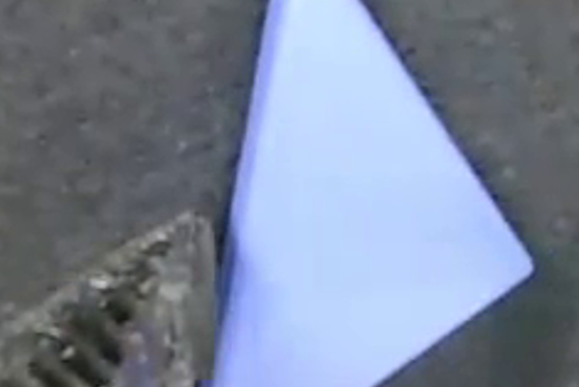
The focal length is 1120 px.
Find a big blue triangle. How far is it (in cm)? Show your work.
Pixel: (368, 245)
Edge pixels: (230, 211), (531, 262)
Apparent span = √((531 − 230)² + (262 − 211)²) = 305 px
Actual span ≈ 3.8 cm
Distance = focal length × actual span ÷ apparent span = 1120 × 3.8 ÷ 305 = 14.0 cm
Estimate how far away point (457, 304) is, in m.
0.14
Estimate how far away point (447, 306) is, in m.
0.14
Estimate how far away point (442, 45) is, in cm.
13.1
